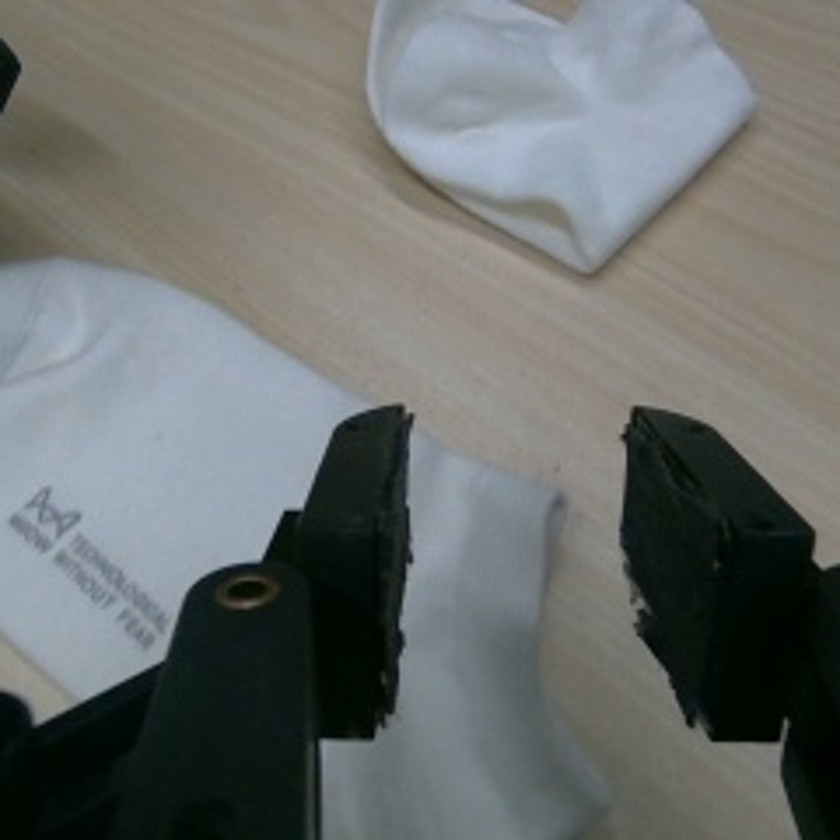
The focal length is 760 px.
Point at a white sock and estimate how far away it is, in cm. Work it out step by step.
Position in the image: (558, 120)
Opposite edges: (386, 136), (729, 136)
Apparent span = 729 - 386 = 343 px
True span: about 9.2 cm
Depth = focal length * true span / apparent span = 760 * 9.2 / 343 = 20.4 cm
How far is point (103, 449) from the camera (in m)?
0.166
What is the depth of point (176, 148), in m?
0.216
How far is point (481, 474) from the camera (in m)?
0.163
